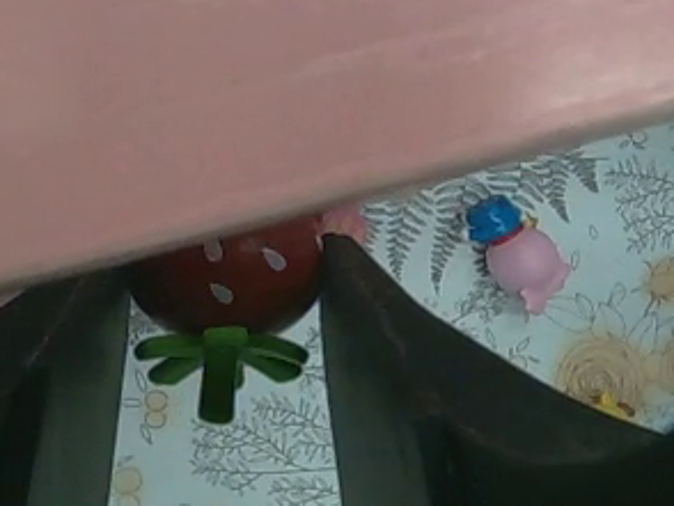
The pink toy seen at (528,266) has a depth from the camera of 37.7 centimetres.
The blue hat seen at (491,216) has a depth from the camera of 38.3 centimetres.
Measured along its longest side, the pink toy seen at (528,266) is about 5.1 centimetres.
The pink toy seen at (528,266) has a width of 2.7 centimetres.
